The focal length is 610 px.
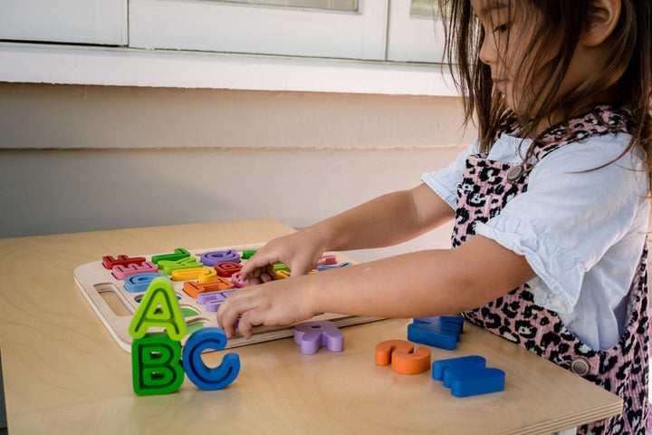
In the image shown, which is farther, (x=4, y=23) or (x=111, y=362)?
(x=4, y=23)

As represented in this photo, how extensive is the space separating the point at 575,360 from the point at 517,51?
373 mm

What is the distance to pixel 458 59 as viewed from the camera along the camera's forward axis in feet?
3.27

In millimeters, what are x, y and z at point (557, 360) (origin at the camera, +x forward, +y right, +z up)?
(739, 278, -172)

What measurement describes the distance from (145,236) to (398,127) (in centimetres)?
62

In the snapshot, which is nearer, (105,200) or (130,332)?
(130,332)

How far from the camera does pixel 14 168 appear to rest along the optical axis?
42.9 inches

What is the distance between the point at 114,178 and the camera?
45.8 inches

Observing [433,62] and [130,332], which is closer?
[130,332]

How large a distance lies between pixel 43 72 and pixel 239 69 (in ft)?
1.11

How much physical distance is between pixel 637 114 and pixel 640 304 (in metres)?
0.24

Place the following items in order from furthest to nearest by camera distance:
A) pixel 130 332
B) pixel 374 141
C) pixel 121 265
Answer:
pixel 374 141, pixel 121 265, pixel 130 332

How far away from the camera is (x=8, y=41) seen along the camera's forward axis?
3.53 feet

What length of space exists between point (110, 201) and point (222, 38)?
15.3 inches

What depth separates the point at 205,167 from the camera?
48.6 inches

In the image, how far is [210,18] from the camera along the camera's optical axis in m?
1.21

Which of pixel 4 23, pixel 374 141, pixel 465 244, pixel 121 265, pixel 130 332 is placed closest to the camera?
pixel 130 332

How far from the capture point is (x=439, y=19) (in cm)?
142

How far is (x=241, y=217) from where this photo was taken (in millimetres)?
1288

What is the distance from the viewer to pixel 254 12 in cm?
124

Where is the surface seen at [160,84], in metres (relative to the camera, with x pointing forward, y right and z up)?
(1.11, -0.30, 0.24)

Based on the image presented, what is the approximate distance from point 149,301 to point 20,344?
0.62 feet

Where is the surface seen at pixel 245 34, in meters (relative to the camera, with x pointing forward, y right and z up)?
(1.24, -0.16, 0.37)
